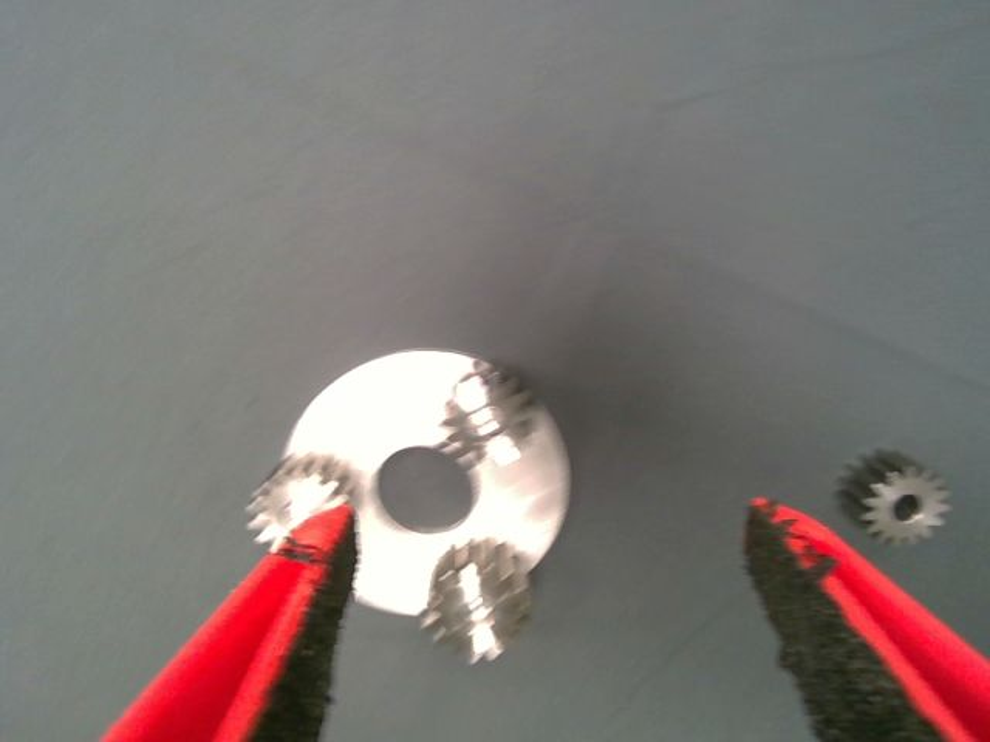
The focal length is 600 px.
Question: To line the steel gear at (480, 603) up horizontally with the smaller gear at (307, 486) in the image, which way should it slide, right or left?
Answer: left

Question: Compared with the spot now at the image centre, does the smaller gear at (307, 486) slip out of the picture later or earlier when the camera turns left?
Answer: later

